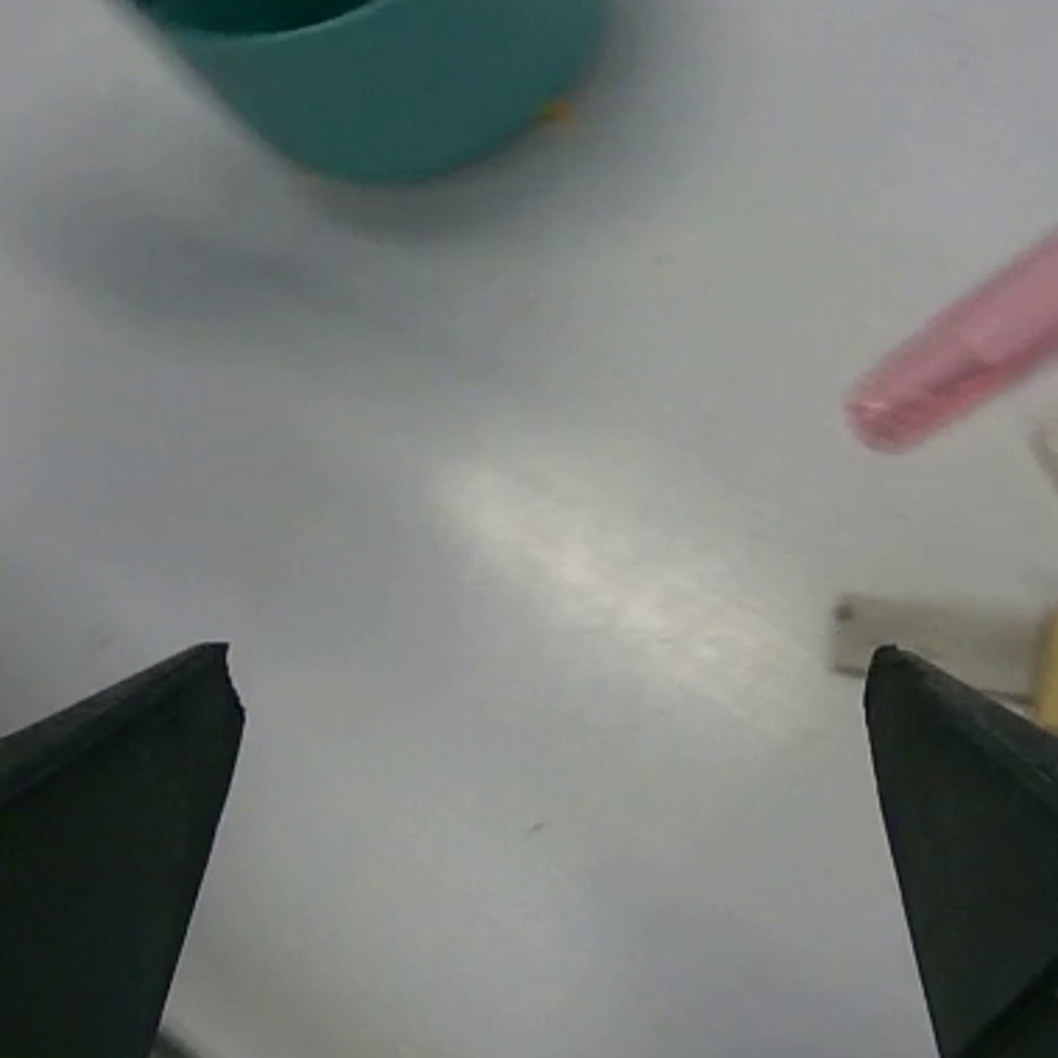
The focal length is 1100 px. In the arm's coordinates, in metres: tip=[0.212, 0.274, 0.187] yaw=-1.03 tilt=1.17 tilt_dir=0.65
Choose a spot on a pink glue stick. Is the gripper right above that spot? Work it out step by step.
Pink glue stick: at (1048, 300)
Spot straight below the gripper: (733, 770)
Offset right in the image: about 0.095 m
Offset up in the image: about 0.127 m
Image right, in the arm's axes = (cos(yaw), sin(yaw)) = (cos(-1.03), sin(-1.03)) = (0.515, -0.857)
Image up, in the arm's axes = (-sin(yaw), cos(yaw)) = (0.857, 0.515)
Move = offset right * image right + offset up * image up = 0.095 * (0.515, -0.857) + 0.127 * (0.857, 0.515) = (0.158, -0.016) m
New position = tip + move = (0.212, 0.274) + (0.158, -0.016) = (0.370, 0.258) m
Distance to move = sqrt(0.158^2 + (-0.016)^2) = 0.159 m
Lined up (within 0.02 m)? 0.159 >= 0.02, so no
